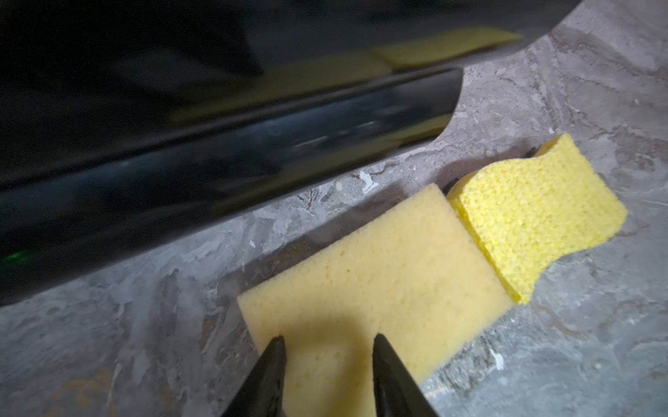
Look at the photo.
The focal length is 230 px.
For the pale rectangular sponge at pixel <379, 270>, what's the left/right correction for the gripper (centimeters)? Round it.
=> Right: 2 centimeters
To reach the bright yellow wavy sponge at pixel <535, 213>, how far do I go left or right, up or down, forward or back (centimeters)? Round it.
=> Right: 12 centimeters, then up: 3 centimeters, then forward: 6 centimeters
How far is it, along the gripper's heading, from the fingertips to the pale rectangular sponge at pixel <379, 270> (centimeters)? Round it.
=> 2 centimeters
In the wrist cam, what up/down offset separates the end effector's pointing axis from the pale rectangular sponge at pixel <379, 270> (centimeters)? Round it.
=> Up: 2 centimeters
